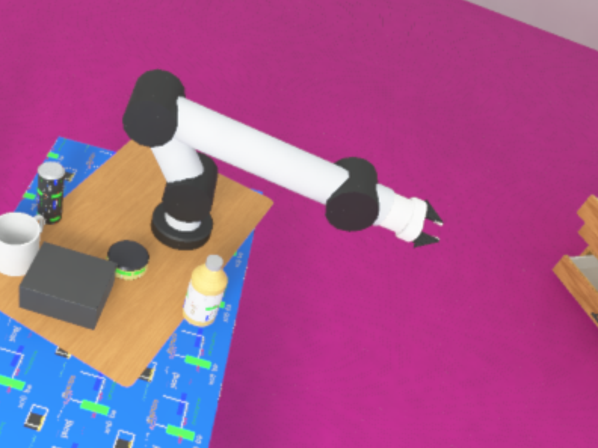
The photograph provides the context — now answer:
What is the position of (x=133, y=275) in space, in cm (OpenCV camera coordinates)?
(-32.3, 10.0, 133.0)

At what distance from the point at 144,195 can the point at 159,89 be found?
1.160 ft

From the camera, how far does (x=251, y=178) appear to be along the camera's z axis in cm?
267.4

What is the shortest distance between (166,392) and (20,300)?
1.049ft

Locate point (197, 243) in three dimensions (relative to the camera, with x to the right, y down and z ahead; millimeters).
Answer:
(-211, 40, 1438)

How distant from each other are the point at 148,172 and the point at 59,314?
0.484m

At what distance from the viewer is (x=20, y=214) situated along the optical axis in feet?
4.169

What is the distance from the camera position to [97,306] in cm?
119.3

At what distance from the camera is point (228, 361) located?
6.656ft

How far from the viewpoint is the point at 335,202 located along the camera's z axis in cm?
135.8

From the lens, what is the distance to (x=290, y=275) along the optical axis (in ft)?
7.746

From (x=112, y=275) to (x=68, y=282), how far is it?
88 mm

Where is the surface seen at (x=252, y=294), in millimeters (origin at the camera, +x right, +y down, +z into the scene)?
(-148, 229, 2247)

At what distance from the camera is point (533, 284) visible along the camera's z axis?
2682mm

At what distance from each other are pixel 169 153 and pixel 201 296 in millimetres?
281

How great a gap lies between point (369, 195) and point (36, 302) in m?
0.648

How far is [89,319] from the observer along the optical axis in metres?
1.207

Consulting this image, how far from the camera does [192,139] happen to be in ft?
4.204
